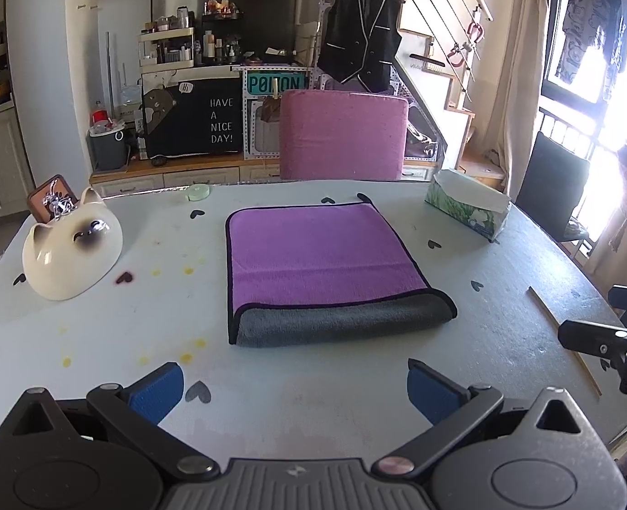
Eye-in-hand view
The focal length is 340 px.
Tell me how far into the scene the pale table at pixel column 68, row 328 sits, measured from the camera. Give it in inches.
Maybe 14.2 inches.
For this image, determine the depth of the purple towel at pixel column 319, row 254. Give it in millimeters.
It's about 523 millimeters away.
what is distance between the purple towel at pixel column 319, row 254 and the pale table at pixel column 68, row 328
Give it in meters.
Estimated: 0.383 meters.
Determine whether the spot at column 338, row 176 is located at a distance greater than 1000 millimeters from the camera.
Yes.
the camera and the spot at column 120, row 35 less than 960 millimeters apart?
No.
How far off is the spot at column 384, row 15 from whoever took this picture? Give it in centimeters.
Its depth is about 155.7 centimeters.
